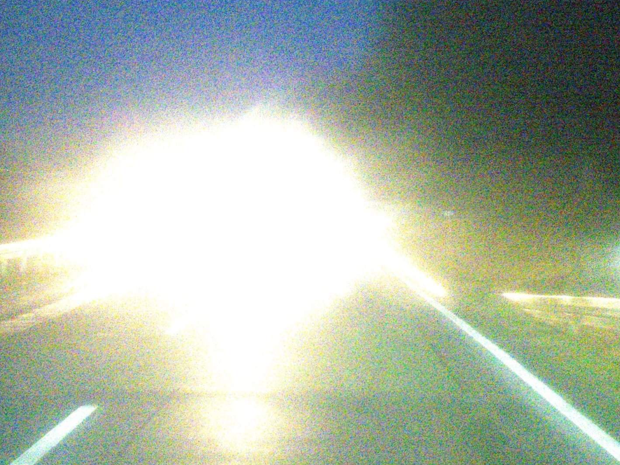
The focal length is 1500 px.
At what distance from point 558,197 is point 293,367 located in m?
20.1

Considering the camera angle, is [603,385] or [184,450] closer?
[184,450]

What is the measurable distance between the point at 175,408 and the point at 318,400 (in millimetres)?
1128

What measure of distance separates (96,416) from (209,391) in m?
1.63

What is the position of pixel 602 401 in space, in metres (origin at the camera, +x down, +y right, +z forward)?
(1.44, 2.51, 12.79)

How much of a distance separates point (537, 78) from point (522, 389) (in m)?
34.7

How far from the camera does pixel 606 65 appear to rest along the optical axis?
37390mm

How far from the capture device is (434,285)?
87.5 feet

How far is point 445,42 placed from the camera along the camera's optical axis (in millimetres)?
52006

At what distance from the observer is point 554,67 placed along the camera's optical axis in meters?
40.6

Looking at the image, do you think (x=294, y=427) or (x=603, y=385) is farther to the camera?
(x=603, y=385)

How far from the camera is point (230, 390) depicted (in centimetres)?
1219

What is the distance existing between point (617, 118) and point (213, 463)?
1034 inches

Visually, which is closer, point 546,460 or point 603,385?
point 546,460

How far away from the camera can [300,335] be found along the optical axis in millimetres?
16750

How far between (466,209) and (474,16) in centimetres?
657

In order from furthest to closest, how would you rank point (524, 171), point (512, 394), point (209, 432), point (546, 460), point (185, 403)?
point (524, 171) > point (512, 394) > point (185, 403) > point (209, 432) > point (546, 460)

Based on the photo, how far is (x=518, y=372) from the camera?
13725mm

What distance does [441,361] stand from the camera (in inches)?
558

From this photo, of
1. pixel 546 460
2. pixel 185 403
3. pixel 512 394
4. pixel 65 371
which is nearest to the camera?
pixel 546 460

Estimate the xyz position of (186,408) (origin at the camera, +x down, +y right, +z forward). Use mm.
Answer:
(1260, -888, 10803)

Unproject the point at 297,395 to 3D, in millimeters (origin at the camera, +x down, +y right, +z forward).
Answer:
(1266, -100, 11719)

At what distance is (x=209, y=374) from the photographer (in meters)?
12.9
